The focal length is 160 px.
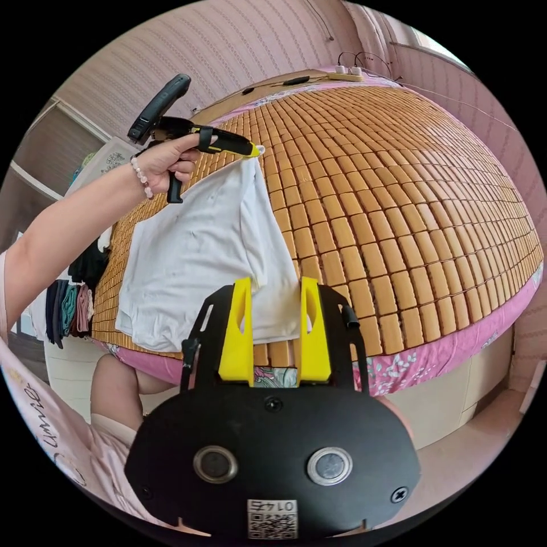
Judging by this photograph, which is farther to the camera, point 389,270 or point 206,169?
point 206,169

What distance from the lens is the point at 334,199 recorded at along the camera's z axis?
19.0 centimetres

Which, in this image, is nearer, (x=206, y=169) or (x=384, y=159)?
(x=384, y=159)

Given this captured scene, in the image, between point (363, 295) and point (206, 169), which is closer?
point (363, 295)

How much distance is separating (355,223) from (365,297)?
0.290 ft

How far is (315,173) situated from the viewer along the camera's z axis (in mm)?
213

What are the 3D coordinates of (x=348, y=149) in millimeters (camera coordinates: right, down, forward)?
(128, -228, 206)

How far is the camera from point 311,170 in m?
0.22

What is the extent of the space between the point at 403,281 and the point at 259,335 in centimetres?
16.7

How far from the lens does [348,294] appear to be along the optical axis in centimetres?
15.7

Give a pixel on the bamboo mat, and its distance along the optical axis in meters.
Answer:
[399,188], 0.159 meters

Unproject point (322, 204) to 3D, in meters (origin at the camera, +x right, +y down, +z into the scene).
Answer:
(0.064, -0.103, 0.196)

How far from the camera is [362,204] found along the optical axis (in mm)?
175

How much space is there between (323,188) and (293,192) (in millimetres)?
45

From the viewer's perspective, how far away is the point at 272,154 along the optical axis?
0.27m

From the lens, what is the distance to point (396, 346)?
125mm

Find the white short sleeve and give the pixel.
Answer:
(199, 250)

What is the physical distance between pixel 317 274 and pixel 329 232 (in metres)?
0.05

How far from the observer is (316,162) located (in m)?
0.22
